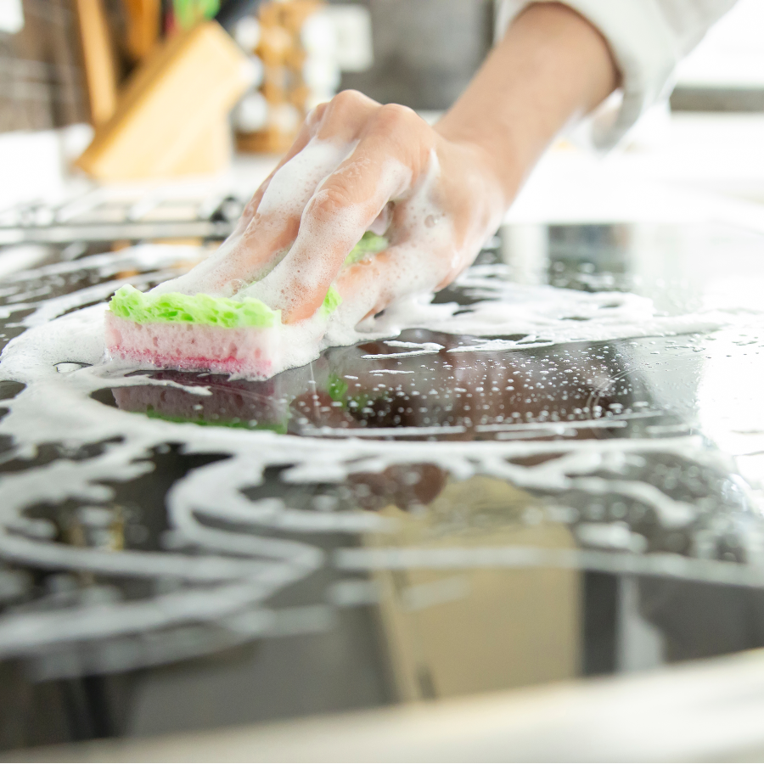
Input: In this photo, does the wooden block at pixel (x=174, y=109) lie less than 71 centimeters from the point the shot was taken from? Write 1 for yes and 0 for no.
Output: 0
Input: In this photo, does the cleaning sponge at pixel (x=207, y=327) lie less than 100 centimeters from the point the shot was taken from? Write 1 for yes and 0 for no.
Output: 1
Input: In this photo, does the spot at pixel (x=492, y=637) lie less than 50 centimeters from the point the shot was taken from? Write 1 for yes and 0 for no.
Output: 1
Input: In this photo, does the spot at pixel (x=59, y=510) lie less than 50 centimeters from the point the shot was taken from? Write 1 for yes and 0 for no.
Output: 1
